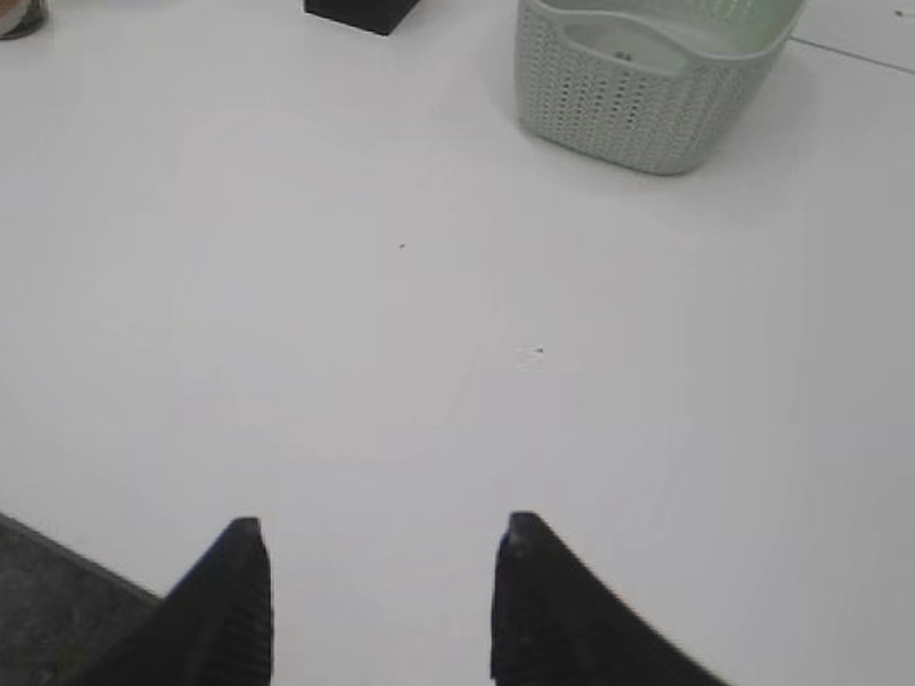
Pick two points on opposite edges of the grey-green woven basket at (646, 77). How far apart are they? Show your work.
Actual span ≈ 13.7 cm
Edge pixels: (515, 88), (759, 88)
Span in the image = 759 - 515 = 244 px
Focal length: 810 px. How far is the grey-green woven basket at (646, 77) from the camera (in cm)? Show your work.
Distance = focal length * actual span / span in the image = 810 * 13.7 / 244 = 45.5 cm
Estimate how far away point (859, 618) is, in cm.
34.3
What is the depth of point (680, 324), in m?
0.437
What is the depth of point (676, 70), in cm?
44.0
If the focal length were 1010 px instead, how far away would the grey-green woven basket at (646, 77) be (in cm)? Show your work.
Distance = focal length * actual span / span in the image = 1010 * 13.7 / 244 = 56.7 cm
